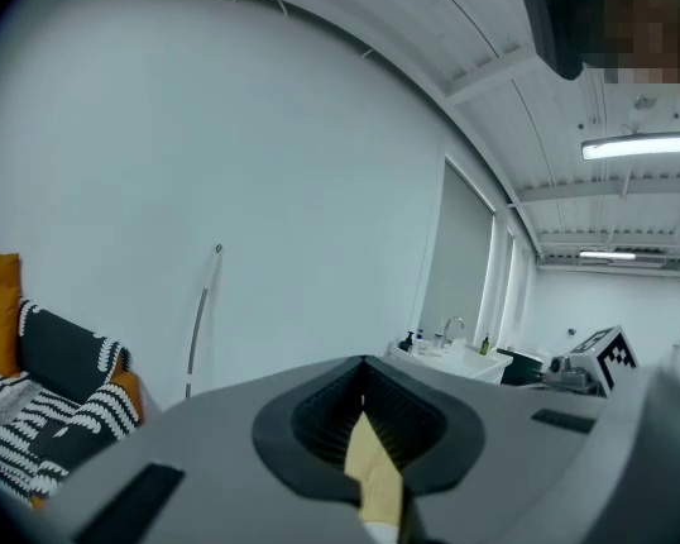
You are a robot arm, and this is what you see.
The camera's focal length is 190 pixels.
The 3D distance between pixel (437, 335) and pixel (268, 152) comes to 60.1 in.
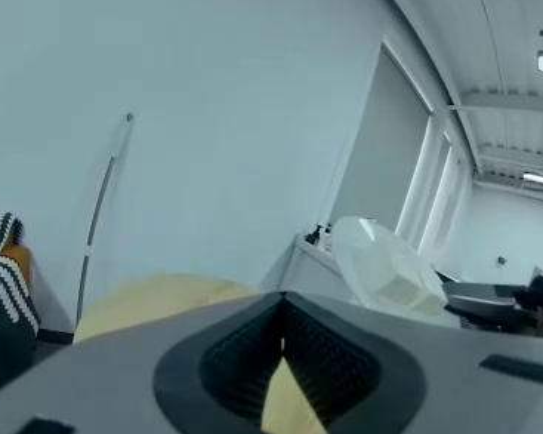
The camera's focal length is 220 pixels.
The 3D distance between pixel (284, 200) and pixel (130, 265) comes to 32.5 in.
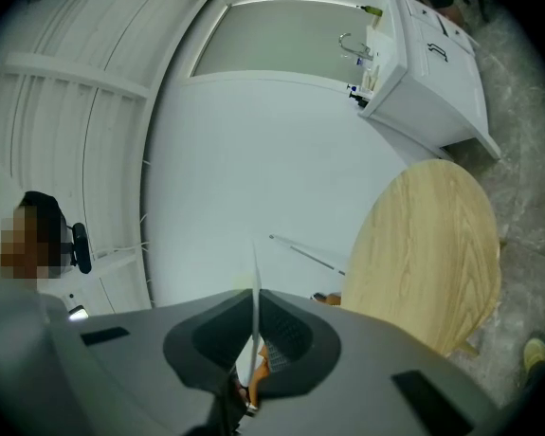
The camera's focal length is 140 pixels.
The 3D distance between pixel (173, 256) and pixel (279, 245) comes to 49.3 in.
